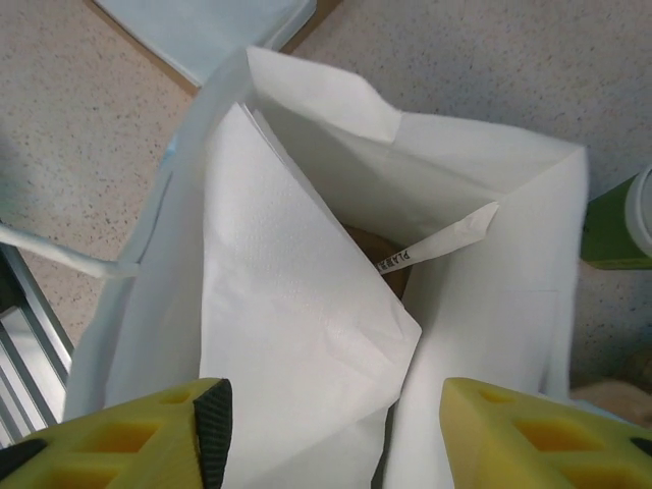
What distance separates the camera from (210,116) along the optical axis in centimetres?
12.4

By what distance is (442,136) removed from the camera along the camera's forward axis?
12.3 cm

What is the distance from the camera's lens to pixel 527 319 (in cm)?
13.0

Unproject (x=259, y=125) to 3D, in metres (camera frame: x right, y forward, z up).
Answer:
(-0.022, 0.127, 0.039)

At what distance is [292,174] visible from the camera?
0.439ft

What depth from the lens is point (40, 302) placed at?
375 millimetres

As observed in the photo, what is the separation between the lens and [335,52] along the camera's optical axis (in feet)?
1.36

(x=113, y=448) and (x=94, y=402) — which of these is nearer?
(x=113, y=448)

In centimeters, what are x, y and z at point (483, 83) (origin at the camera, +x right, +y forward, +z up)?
(16.0, 40.8, 17.0)

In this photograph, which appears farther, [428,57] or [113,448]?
[428,57]

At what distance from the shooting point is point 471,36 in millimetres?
416

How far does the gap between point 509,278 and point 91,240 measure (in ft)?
1.25

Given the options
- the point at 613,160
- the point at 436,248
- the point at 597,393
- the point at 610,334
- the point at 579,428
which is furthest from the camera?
the point at 613,160

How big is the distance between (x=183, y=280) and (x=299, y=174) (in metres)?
0.05

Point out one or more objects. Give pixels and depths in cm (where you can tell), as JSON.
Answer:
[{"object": "wrapped straw", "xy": [443, 236], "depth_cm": 19.5}, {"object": "white napkin", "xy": [295, 306]}]

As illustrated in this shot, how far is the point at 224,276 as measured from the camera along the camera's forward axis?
141 millimetres

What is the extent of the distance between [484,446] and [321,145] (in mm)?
122

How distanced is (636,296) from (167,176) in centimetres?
42.9
